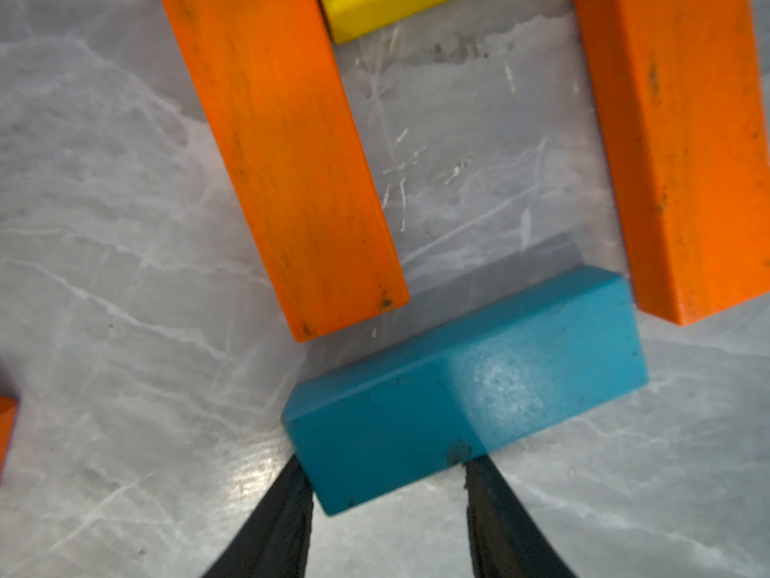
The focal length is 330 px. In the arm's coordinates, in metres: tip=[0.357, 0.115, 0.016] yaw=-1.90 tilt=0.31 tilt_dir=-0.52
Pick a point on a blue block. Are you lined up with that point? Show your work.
Blue block: pixel (514, 367)
Spot straight below the gripper: (393, 465)
Offset right in the image ≈ 0.029 m
Offset up in the image ≈ 0.032 m
Image right, in the arm's axes = (cos(yaw), sin(yaw)) = (cos(-1.90), sin(-1.90)) = (-0.323, -0.946)
Image up, in the arm's axes = (-sin(yaw), cos(yaw)) = (0.946, -0.323)
Move = offset right × image right + offset up × image up = 0.029 × (-0.323, -0.946) + 0.032 × (0.946, -0.323) = (0.021, -0.038) m
Target = tip + move = (0.357, 0.115) + (0.021, -0.038) = (0.378, 0.077) m
Length of the move = √(0.021² + (-0.038)²) = 0.043 m
Lined up (within 0.02 m)? 0.043 ≥ 0.02, so no
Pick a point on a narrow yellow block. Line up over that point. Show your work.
Narrow yellow block: pixel (360, 9)
Spot straight below the gripper: (393, 465)
Offset right in the image ≈ -0.009 m
Offset up in the image ≈ 0.107 m
Image right, in the arm's axes = (cos(yaw), sin(yaw)) = (cos(-1.90), sin(-1.90)) = (-0.323, -0.946)
Image up, in the arm's axes = (-sin(yaw), cos(yaw)) = (0.946, -0.323)
Move = offset right × image right + offset up × image up = -0.009 × (-0.323, -0.946) + 0.107 × (0.946, -0.323) = (0.104, -0.026) m
Target = tip + move = (0.357, 0.115) + (0.104, -0.026) = (0.461, 0.089) m
Length of the move = √(0.104² + (-0.026)²) = 0.107 m
Lined up before moving (within 0.02 m)? 0.107 ≥ 0.02, so no
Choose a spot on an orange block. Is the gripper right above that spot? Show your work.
Orange block: pixel (668, 40)
Spot straight below the gripper: (393, 465)
Offset right in the image ≈ 0.060 m
Offset up in the image ≈ 0.103 m
Image right, in the arm's axes = (cos(yaw), sin(yaw)) = (cos(-1.90), sin(-1.90)) = (-0.323, -0.946)
Image up, in the arm's axes = (-sin(yaw), cos(yaw)) = (0.946, -0.323)
Move = offset right × image right + offset up × image up = 0.060 × (-0.323, -0.946) + 0.103 × (0.946, -0.323) = (0.078, -0.090) m
Target = tip + move = (0.357, 0.115) + (0.078, -0.090) = (0.435, 0.025) m
Length of the move = √(0.078² + (-0.090)²) = 0.119 m
Lined up (within 0.02 m)? 0.119 ≥ 0.02, so no
